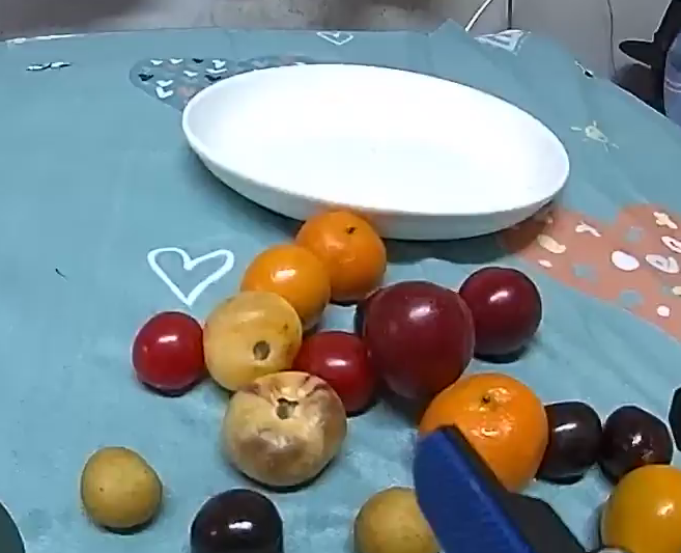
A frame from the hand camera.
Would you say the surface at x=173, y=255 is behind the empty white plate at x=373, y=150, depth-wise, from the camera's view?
No.
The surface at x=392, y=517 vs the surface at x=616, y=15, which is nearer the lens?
surface at x=392, y=517
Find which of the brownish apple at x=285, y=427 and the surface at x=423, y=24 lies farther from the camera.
surface at x=423, y=24
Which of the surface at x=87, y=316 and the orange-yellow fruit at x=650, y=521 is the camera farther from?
surface at x=87, y=316
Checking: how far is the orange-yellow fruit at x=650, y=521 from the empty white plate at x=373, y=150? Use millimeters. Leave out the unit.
324
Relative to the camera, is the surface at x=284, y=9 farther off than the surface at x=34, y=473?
Yes.
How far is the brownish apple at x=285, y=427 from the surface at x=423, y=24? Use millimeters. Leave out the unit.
1176
